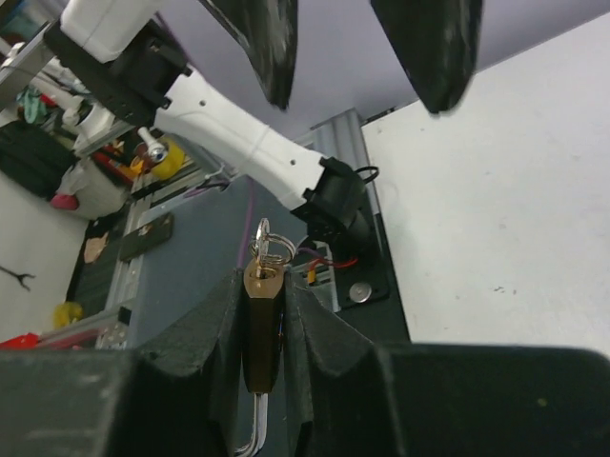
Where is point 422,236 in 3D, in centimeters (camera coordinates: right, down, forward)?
(15.4, 1.1, 56.1)

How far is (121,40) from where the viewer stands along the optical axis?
0.36 metres

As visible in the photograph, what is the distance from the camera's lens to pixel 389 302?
52.9 cm

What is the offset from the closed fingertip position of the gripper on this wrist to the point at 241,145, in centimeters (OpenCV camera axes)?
(-5.7, -11.2, 31.6)

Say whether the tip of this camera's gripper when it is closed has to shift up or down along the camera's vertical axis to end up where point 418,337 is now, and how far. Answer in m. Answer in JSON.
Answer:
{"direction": "down", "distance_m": 0.108}

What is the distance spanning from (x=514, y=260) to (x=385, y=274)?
0.15 meters

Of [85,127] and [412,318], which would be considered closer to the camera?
[412,318]

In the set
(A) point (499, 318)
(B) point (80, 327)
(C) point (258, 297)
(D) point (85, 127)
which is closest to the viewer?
(C) point (258, 297)

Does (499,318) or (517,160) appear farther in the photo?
(517,160)

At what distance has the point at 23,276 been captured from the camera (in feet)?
7.19

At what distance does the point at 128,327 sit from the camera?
29.61 inches

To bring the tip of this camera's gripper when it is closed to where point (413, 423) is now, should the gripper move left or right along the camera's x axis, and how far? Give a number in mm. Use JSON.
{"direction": "right", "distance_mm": 23}

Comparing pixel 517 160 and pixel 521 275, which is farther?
pixel 517 160

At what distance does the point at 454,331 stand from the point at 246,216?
0.41m

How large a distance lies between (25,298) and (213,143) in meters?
2.28

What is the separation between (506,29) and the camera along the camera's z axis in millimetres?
661

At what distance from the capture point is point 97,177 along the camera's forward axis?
8.016ft

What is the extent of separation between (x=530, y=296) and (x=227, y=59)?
0.55 metres

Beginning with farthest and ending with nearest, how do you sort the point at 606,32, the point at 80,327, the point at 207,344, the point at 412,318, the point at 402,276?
the point at 80,327 → the point at 606,32 → the point at 402,276 → the point at 412,318 → the point at 207,344

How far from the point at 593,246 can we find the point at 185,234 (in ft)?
2.15

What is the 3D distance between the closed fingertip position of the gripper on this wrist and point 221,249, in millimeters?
605

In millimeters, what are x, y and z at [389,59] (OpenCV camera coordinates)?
(138, -280, 695)

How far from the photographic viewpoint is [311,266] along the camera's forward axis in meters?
0.61

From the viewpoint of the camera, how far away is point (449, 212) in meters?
0.56

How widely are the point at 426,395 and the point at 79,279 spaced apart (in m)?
2.84

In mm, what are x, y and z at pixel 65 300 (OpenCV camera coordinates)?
(-1446, 435, 2377)

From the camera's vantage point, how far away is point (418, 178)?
0.62 meters
